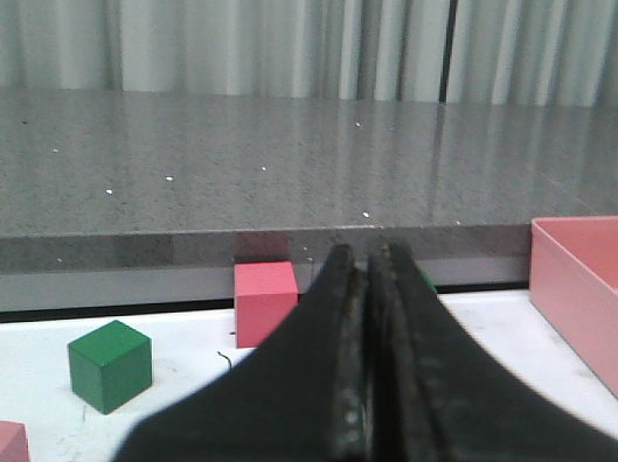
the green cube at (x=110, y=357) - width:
7 cm
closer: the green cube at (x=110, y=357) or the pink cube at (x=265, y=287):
the green cube
